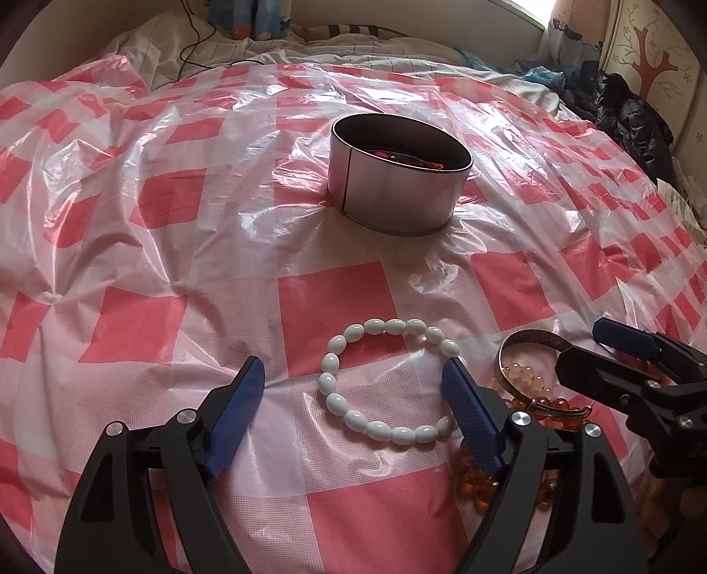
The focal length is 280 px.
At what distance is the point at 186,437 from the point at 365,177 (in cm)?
15.2

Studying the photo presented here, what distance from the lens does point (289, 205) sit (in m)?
0.175

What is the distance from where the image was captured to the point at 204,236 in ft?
0.506

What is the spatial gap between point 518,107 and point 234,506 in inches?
31.65

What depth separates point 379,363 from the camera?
0.119 meters

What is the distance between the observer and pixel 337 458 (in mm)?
87

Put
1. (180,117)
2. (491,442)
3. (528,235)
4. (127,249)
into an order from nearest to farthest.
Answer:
1. (491,442)
2. (127,249)
3. (528,235)
4. (180,117)

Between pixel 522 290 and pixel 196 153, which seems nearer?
pixel 522 290

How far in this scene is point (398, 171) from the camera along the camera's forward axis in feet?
0.472

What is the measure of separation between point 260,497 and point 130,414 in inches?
2.54

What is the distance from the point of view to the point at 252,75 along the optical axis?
375 mm

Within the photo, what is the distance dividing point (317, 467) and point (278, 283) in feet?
0.298

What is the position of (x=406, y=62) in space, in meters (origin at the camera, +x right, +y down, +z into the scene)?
(0.138, -0.576, 0.531)

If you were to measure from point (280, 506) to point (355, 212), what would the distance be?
163 mm

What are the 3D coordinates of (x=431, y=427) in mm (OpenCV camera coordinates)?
(32, 57, 100)

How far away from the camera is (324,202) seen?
0.182m

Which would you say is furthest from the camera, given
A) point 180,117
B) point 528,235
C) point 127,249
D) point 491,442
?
point 180,117

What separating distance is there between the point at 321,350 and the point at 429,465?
68 mm

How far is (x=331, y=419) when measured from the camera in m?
0.098

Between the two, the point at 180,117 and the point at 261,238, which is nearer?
the point at 261,238

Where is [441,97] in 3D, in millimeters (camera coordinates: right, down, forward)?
(164, -352, 412)

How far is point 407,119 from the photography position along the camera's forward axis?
0.197 m

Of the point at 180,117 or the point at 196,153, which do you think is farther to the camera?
the point at 180,117
